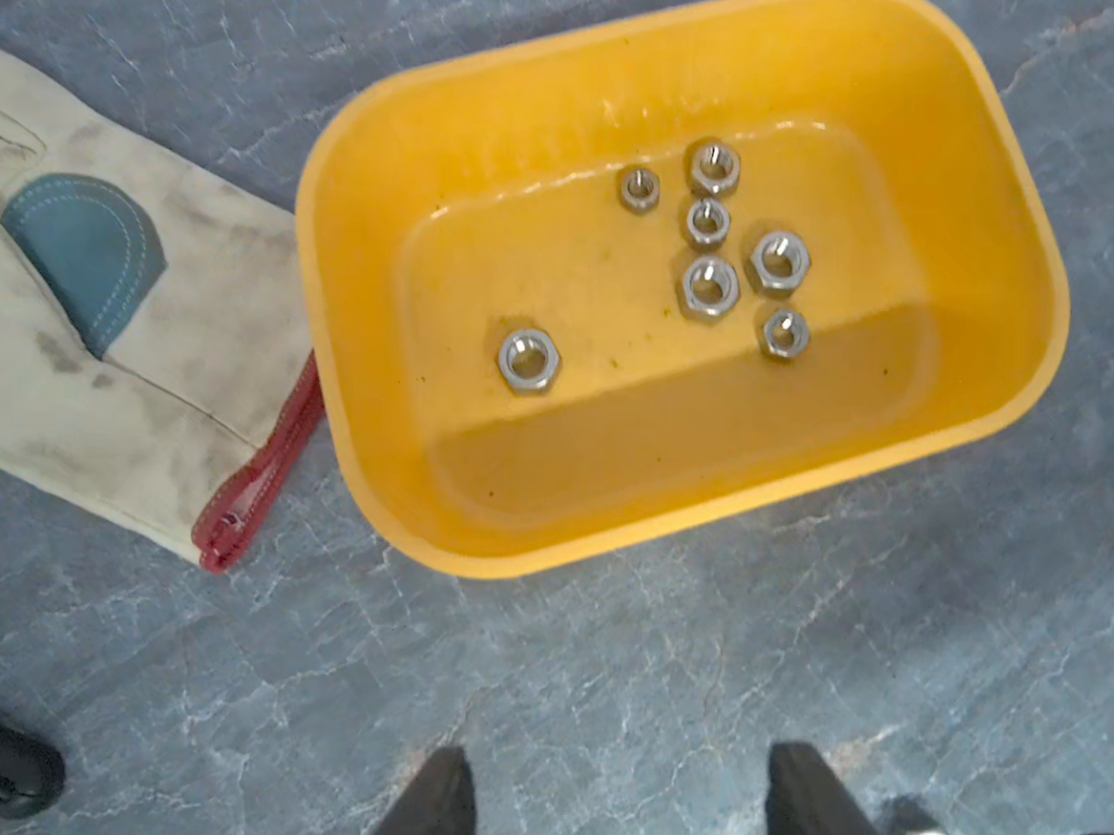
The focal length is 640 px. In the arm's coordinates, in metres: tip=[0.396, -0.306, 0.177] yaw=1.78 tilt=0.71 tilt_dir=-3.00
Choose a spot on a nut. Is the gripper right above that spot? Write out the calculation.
Nut: at (710, 281)
Spot straight below the gripper: (591, 653)
Error right in the picture ≈ 0.051 m
Error up in the picture ≈ 0.143 m
Picture right, in the arm's axes = (cos(yaw), sin(yaw)) = (cos(1.78), sin(1.78)) = (-0.208, 0.978)
Picture up, in the arm's axes = (-sin(yaw), cos(yaw)) = (-0.978, -0.208)
Move = error right × picture right + error up × picture up = 0.051 × (-0.208, 0.978) + 0.143 × (-0.978, -0.208) = (-0.150, 0.020) m
New position = tip + move = (0.396, -0.306) + (-0.150, 0.020) = (0.246, -0.286) m
Distance to move = √((-0.150)² + 0.020²) = 0.151 m
Lined up (within 0.02 m)? 0.151 ≥ 0.02, so no
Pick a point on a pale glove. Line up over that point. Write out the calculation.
Pale glove: at (86, 336)
Spot straight below the gripper: (591, 653)
Error right in the picture ≈ -0.204 m
Error up in the picture ≈ 0.117 m
Picture right, in the arm's axes = (cos(yaw), sin(yaw)) = (cos(1.78), sin(1.78)) = (-0.208, 0.978)
Picture up, in the arm's axes = (-sin(yaw), cos(yaw)) = (-0.978, -0.208)
Move = error right × picture right + error up × picture up = -0.204 × (-0.208, 0.978) + 0.117 × (-0.978, -0.208) = (-0.072, -0.224) m
New position = tip + move = (0.396, -0.306) + (-0.072, -0.224) = (0.324, -0.530) m
Distance to move = √((-0.072)² + (-0.224)²) = 0.235 m
Lined up already (within 0.02 m)? 0.235 ≥ 0.02, so no
